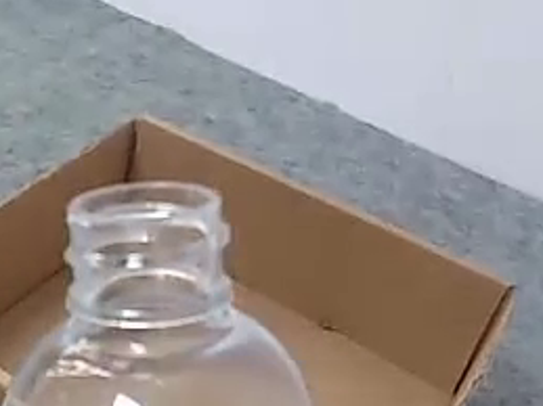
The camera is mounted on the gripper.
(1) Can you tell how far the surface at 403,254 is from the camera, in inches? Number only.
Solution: 15.0
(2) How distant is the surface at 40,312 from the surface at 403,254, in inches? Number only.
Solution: 5.8
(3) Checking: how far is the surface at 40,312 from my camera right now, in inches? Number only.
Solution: 14.6
